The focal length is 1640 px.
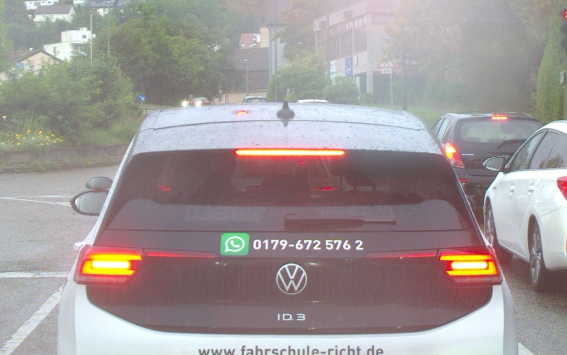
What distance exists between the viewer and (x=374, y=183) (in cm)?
584

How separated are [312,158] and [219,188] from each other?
361 millimetres

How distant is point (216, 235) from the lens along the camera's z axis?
5.78 m

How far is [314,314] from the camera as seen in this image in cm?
581

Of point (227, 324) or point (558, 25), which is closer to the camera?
point (227, 324)

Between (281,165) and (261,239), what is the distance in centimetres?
27

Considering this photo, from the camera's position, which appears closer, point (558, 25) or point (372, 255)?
point (372, 255)

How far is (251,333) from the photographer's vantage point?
18.9 ft

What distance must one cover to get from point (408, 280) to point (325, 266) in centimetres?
30

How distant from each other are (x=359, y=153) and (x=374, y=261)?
393 millimetres

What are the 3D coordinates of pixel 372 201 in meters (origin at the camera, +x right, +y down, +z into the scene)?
(0.31, 0.09, 5.79)

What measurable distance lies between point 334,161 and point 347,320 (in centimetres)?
56

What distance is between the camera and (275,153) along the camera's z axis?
19.0ft

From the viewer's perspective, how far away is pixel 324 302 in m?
5.80

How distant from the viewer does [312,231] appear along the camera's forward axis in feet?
19.1

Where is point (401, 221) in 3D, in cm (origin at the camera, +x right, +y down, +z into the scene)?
(43, 16, 593)

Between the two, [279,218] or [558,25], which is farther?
[558,25]

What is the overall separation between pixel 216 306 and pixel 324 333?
0.39 meters

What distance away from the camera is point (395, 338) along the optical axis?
5.76 m

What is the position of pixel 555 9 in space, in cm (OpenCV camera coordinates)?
(726, -444, 4366)

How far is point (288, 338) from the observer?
577 centimetres
